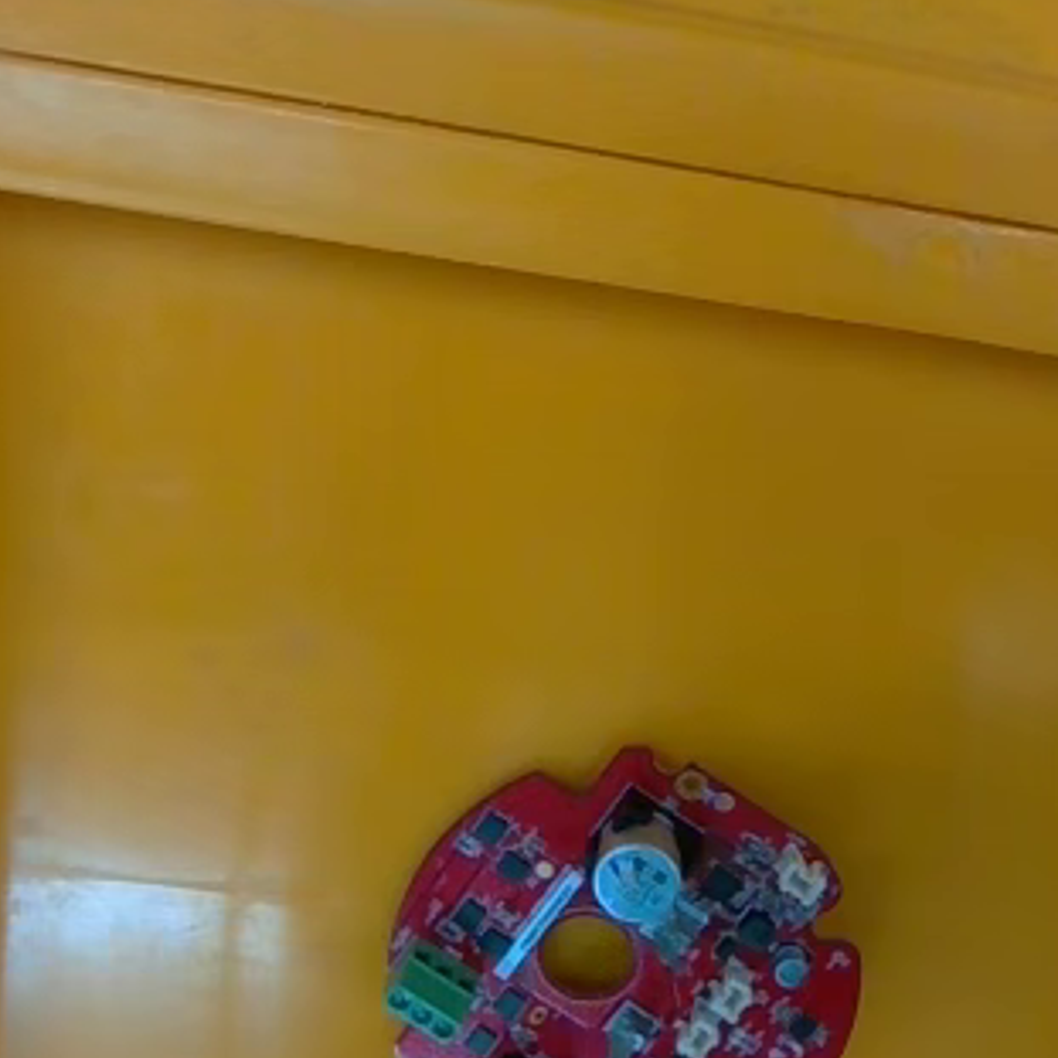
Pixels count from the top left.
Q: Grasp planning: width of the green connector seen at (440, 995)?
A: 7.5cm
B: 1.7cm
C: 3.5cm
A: B: 1.7cm
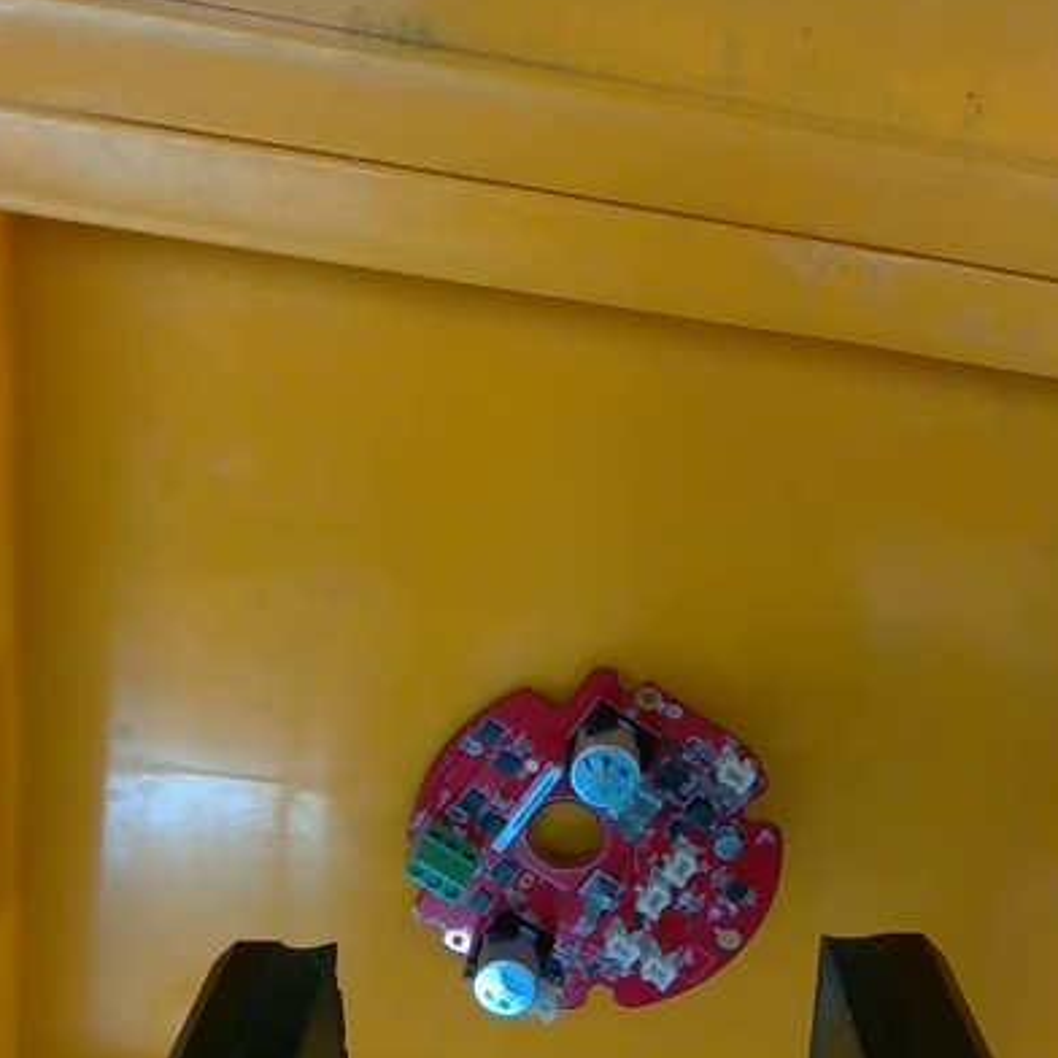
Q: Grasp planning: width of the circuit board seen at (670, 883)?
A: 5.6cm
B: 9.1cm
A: B: 9.1cm
